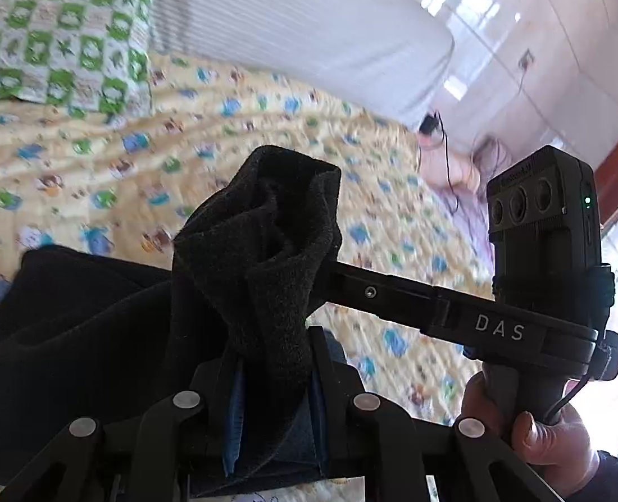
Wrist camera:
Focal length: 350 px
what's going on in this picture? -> a black gripper is holding up some dark fabric over a bed with a patterned yellow sheet, while a hand grips a black device marked das on the right.
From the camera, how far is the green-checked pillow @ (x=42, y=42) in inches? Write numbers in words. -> ten inches
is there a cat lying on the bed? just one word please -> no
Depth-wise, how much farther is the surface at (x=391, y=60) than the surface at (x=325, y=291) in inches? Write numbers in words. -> twenty-one inches
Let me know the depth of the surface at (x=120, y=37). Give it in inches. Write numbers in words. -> thirteen inches
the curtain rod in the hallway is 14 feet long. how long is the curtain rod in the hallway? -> the curtain rod in the hallway is 14 feet long.
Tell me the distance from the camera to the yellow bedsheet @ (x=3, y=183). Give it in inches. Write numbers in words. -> nine inches
